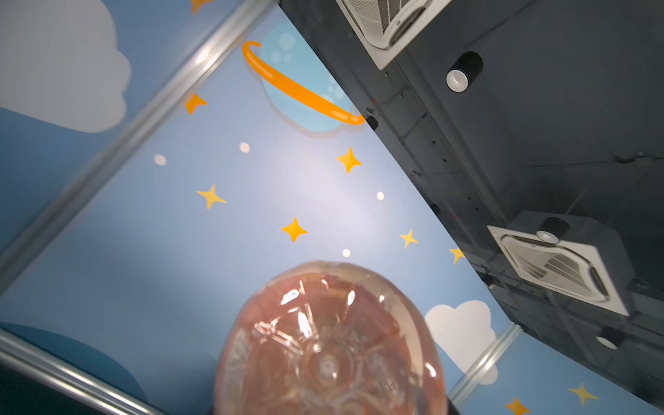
the spot at column 64, row 390 distance to camera = 456 mm
sensor-to-spot at column 228, row 82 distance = 466 mm
measured depth of the spot at column 557, row 370 = 689 mm
the spot at column 272, row 218 range from camera = 540 mm
the spot at column 557, row 370–the spot at column 228, row 82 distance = 1134 mm
3D distance between the spot at column 239, row 46 and the spot at column 64, row 390 = 722 mm
depth to the spot at column 239, row 46 = 458 mm
